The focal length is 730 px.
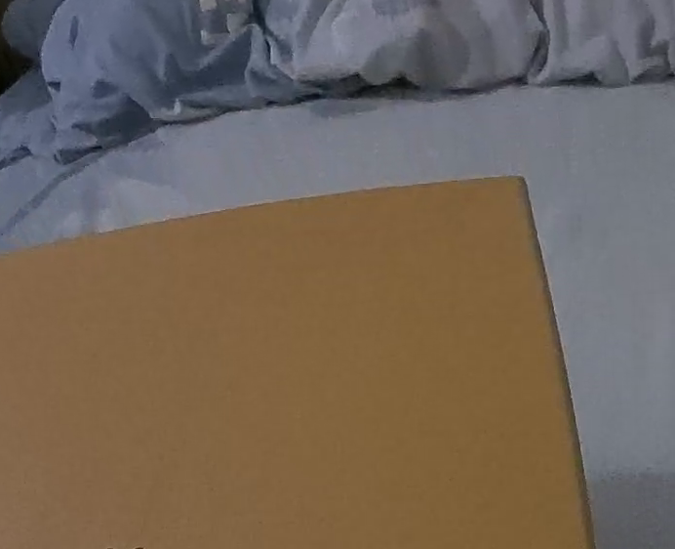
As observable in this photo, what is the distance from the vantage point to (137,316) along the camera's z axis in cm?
18.0

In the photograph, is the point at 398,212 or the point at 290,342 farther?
the point at 398,212

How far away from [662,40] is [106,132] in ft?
2.12

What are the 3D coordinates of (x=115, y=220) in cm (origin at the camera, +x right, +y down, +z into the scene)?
(-21.7, -5.9, 69.4)

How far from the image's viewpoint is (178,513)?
138 mm

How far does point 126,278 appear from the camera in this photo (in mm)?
191

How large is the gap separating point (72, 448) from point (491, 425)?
0.305ft

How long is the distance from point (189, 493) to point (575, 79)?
74.5 centimetres

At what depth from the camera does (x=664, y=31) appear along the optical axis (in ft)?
2.37

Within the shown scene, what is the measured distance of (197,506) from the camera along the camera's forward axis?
0.14 m

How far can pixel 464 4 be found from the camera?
2.453 feet

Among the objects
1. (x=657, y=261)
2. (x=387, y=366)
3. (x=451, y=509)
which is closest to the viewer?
(x=451, y=509)

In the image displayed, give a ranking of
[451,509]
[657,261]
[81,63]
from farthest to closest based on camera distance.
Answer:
[81,63], [657,261], [451,509]

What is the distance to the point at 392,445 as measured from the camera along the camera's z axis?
5.52 inches

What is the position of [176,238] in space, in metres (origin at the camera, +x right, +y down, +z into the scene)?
(-0.044, -0.011, 0.198)

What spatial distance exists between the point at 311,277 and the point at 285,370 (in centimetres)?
2.9

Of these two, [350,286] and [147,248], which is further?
[147,248]

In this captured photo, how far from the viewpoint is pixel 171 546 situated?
5.23 inches

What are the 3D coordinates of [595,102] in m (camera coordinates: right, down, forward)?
(0.268, -0.192, 0.725)

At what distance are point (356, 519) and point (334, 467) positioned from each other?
1.2cm

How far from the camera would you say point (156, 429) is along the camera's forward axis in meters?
0.15

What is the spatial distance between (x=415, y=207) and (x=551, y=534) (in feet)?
0.32

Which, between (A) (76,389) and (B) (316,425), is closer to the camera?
(B) (316,425)
